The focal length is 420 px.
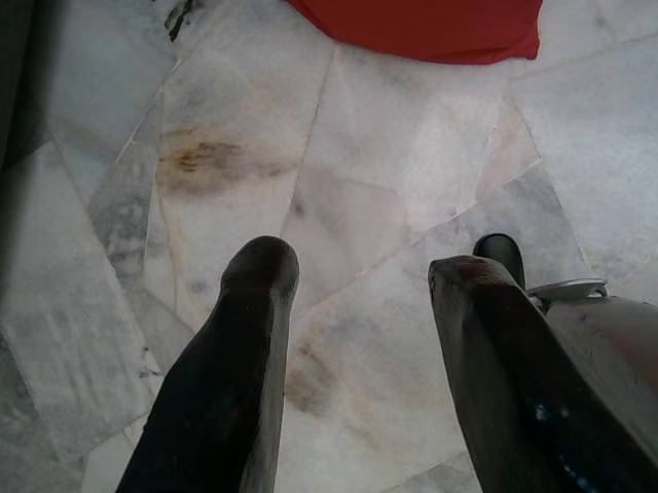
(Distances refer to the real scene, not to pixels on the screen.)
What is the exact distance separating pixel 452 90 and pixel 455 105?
0.021 metres

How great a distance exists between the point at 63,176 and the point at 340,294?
535mm

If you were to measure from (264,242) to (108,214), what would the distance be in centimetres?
72.0

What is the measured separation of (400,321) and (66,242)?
0.599 meters

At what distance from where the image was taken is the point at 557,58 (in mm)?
558

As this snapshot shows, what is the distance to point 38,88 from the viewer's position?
73.4cm

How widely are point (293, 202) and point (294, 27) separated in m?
0.265

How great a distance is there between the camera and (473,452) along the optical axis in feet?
0.264

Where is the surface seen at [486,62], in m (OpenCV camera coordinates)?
(0.213, -0.252, 0.568)

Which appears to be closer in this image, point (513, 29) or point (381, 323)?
point (513, 29)

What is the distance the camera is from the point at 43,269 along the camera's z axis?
75.3 centimetres

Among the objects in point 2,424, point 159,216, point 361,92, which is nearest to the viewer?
point 361,92

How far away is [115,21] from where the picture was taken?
68.8 centimetres

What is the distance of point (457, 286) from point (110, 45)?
2.637 ft

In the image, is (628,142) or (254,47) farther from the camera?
(254,47)

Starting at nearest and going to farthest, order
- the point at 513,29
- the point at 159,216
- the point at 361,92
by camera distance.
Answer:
the point at 513,29 → the point at 361,92 → the point at 159,216

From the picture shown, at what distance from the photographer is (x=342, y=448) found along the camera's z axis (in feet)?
2.126

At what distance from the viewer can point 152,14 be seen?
0.673 metres

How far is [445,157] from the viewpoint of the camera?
59.4cm

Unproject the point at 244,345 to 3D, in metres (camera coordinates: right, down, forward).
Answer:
(-0.013, 0.015, 0.063)

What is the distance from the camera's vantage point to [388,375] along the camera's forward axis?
0.626 metres

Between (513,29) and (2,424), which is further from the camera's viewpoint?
(2,424)

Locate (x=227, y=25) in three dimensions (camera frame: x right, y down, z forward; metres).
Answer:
(-0.163, -0.345, 0.648)
